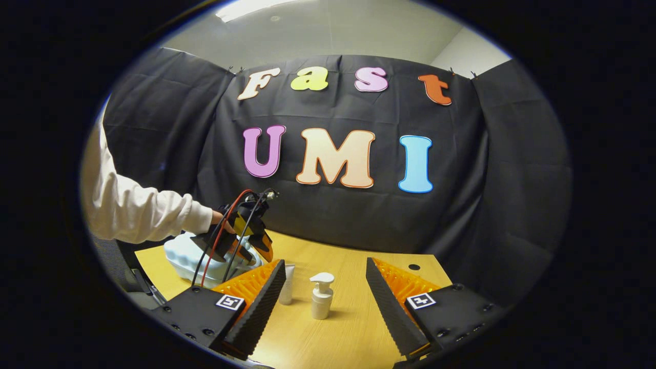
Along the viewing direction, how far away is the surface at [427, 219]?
26 in
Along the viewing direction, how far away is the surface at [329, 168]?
29 in
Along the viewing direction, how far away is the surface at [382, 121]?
29 in
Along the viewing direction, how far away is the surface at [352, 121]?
30 in
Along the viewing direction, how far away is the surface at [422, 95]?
28 in
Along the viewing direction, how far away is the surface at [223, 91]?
35 in
